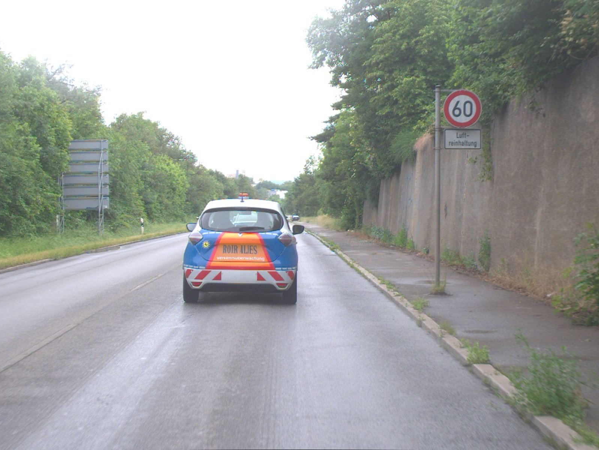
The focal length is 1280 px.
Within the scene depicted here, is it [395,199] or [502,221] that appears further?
[395,199]

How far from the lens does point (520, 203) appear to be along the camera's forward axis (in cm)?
2269

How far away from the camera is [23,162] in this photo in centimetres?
4513

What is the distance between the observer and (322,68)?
49.2 m

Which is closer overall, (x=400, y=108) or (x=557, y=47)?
(x=557, y=47)

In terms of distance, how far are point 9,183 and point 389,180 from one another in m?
15.9

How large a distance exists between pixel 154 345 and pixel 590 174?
7078mm

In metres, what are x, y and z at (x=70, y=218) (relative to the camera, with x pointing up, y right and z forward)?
(0.33, -10.86, 60.81)

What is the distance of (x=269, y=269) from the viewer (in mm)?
17949

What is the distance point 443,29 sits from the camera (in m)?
40.9

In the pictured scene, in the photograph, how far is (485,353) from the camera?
11.8m

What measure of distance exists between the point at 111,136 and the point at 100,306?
56996 millimetres

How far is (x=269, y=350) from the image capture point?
43.3 feet

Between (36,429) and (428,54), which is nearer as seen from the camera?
(36,429)

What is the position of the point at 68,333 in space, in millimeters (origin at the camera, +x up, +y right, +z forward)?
(-1220, -2629, 14572)

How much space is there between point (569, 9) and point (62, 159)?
144 feet

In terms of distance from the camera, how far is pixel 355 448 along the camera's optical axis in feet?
26.2

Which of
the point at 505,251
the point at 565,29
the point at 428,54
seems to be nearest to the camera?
the point at 565,29

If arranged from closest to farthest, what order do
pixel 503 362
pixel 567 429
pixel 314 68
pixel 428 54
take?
pixel 567 429
pixel 503 362
pixel 428 54
pixel 314 68

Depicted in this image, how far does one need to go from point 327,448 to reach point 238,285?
1009cm

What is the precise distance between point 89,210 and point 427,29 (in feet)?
99.7

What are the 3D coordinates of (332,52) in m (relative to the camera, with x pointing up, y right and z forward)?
(6.53, 1.27, 48.95)

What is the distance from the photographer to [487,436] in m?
8.44
